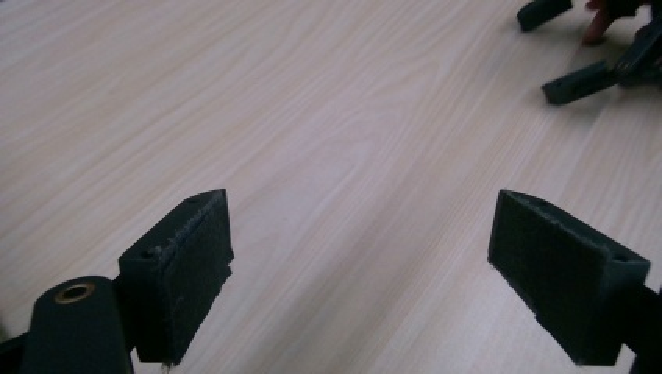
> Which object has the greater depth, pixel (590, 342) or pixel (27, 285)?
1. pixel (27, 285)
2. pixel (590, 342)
1
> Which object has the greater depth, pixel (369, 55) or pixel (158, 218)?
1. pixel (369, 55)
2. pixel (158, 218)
1
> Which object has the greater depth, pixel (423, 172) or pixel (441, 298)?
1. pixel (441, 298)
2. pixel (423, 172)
2
